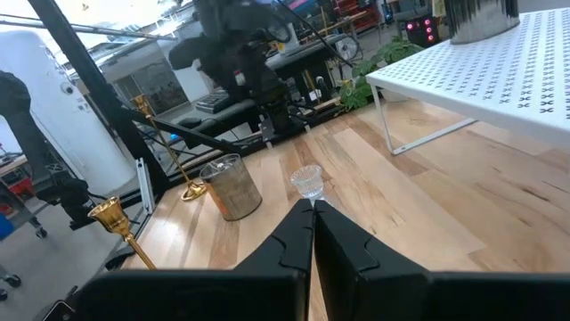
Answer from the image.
### Does the TCP fall short of the tall gold holder at column 108, row 213 after 0.094 meters along its heading? Reply YES or NO.
YES

### Test item: indicate whether the tall gold holder at column 108, row 213 is located left or right of the gripper. Answer in a sentence.
To bring the tool in line with the tall gold holder at column 108, row 213, nudge it left.

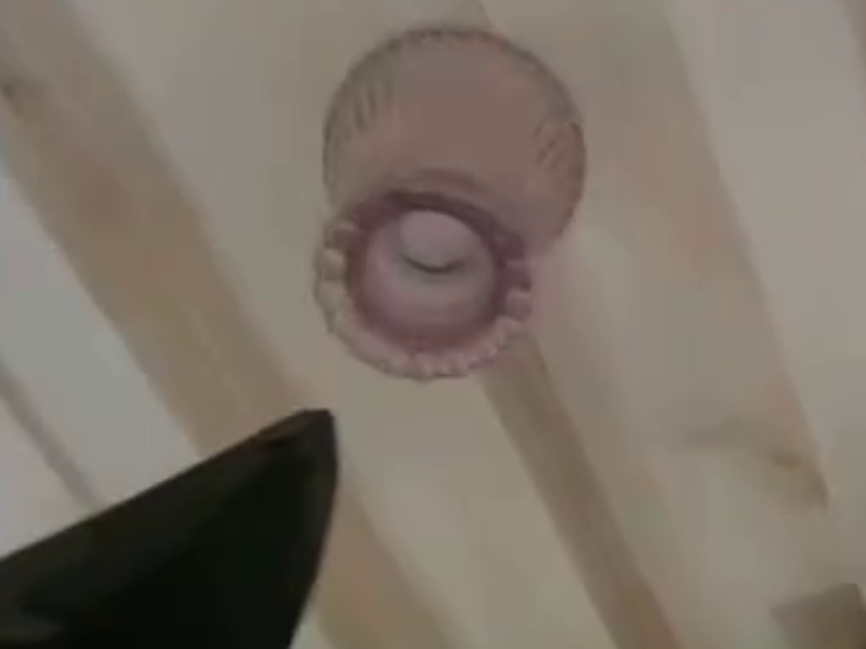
### Does the TCP fall short of the pink vase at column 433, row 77 after 0.3 meters along its heading? Reply YES or NO.
NO

### Test item: indicate whether the pink vase is located left or right of the gripper. Answer in a sentence.
To bring the tool in line with the pink vase, nudge it left.

